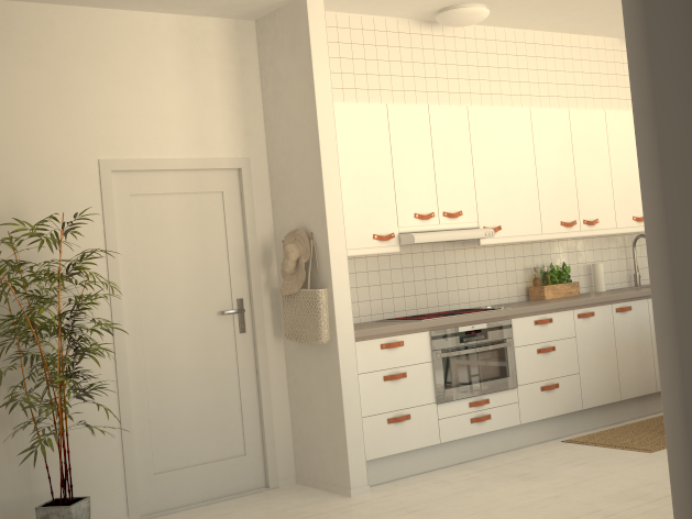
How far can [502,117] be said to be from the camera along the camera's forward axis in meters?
6.79

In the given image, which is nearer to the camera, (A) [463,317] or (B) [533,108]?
(A) [463,317]

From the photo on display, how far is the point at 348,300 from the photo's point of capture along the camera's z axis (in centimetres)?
565

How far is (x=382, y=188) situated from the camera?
617cm

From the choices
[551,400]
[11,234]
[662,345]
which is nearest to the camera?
[662,345]

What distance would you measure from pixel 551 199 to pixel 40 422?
12.7 feet

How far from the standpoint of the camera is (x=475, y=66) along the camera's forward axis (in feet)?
22.0

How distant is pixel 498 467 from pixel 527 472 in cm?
24

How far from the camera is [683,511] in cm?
60

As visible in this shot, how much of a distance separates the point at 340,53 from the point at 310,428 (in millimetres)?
2314

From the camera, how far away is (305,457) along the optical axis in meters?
5.98

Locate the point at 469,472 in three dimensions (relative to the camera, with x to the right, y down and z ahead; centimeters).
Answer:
(75, 129, 592)

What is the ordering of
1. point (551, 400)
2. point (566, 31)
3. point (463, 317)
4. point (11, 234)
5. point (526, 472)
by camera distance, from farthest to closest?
point (566, 31) → point (551, 400) → point (463, 317) → point (526, 472) → point (11, 234)

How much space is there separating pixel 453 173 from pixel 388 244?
2.43 ft

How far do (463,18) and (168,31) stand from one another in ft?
6.06

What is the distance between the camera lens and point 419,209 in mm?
6332

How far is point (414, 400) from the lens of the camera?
234 inches

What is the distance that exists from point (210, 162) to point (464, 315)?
1.86m

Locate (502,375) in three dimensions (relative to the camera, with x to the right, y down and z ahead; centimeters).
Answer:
(102, 75, 633)

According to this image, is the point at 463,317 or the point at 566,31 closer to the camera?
the point at 463,317

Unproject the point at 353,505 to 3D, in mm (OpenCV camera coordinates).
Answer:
(44, 1347, 5389)

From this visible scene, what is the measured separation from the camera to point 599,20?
689 cm

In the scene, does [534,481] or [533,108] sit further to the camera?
[533,108]
